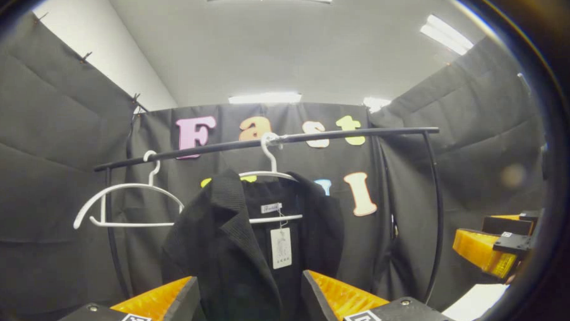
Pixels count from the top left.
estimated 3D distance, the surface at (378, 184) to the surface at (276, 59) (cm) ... 211.5
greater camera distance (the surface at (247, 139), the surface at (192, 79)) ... surface at (192, 79)
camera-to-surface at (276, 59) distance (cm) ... 232.0
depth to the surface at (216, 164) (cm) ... 118.6
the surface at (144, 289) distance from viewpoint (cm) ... 72.4
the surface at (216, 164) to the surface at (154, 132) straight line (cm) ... 54.5
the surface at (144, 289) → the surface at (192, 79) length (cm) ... 272.8
